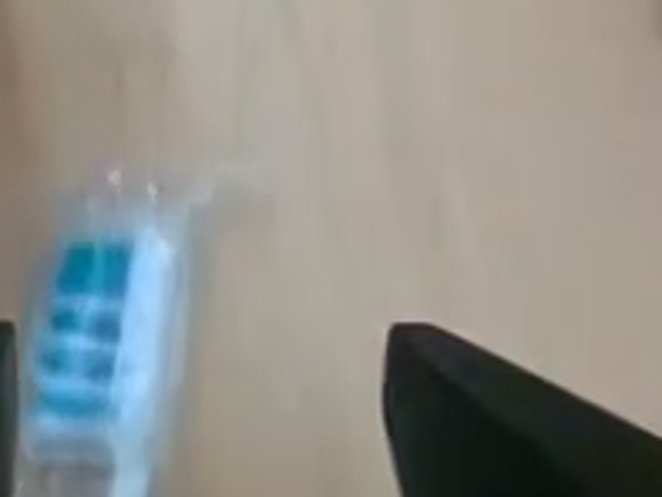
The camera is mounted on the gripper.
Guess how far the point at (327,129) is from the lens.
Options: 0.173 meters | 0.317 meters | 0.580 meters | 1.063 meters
0.173 meters
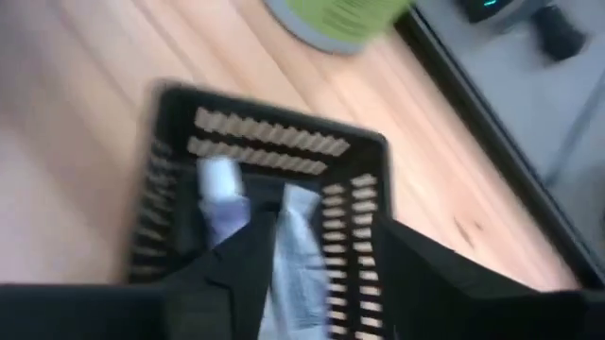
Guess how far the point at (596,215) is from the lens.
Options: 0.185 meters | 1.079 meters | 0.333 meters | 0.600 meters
0.333 meters
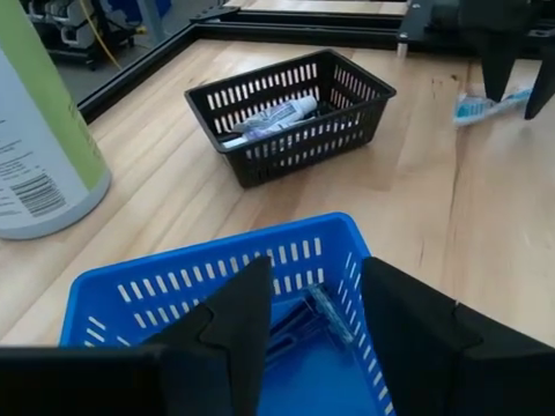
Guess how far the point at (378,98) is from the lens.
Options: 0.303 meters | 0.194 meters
0.303 meters
